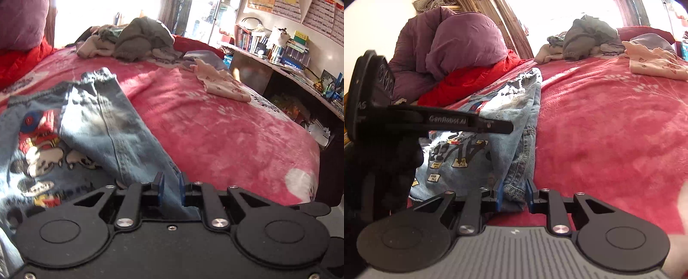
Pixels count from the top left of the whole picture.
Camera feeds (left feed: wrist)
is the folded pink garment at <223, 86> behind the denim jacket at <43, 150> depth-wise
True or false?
true

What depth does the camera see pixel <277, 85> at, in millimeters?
978 mm

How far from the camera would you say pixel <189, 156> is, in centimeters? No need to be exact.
23 cm

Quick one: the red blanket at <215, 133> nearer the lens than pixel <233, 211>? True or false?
false

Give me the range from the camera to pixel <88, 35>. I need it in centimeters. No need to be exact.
80 cm

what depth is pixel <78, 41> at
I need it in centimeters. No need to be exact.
86 cm

